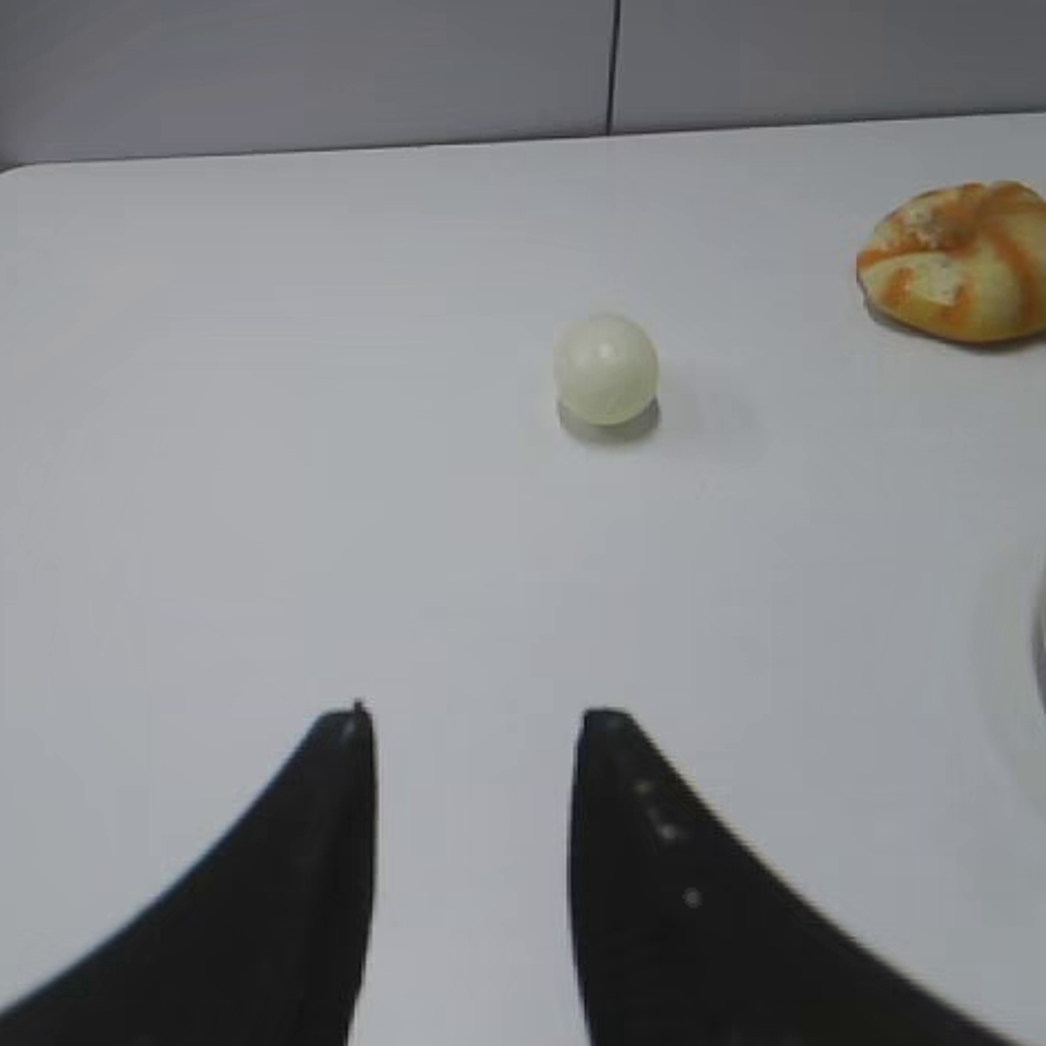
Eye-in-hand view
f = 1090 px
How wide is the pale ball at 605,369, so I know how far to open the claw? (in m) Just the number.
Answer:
0.042
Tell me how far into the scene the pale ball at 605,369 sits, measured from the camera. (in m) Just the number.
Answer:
0.440
